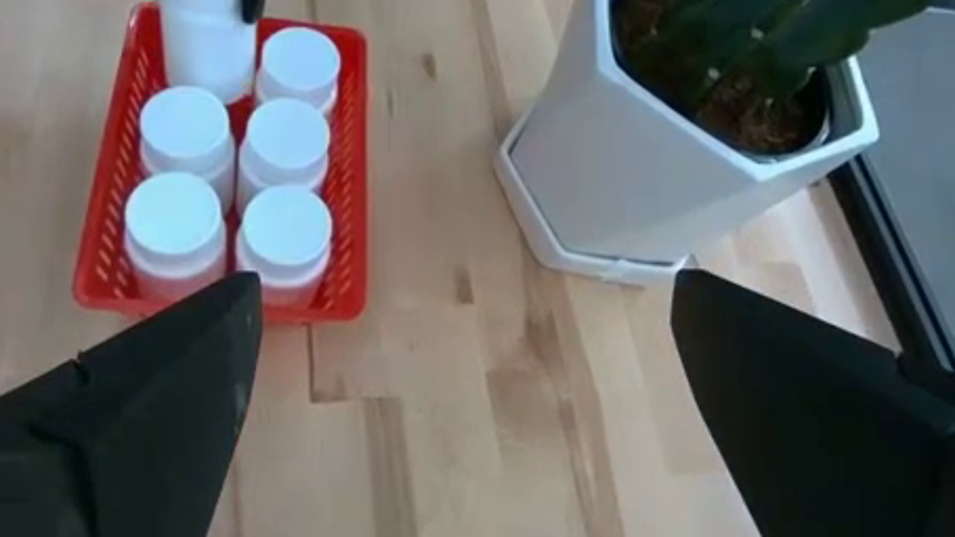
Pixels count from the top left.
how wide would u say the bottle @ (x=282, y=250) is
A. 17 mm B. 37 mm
B.
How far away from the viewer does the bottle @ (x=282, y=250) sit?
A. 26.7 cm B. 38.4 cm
A.
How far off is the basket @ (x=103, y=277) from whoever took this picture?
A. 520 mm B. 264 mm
B.
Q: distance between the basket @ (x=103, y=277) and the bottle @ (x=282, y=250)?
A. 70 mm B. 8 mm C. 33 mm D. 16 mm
A.
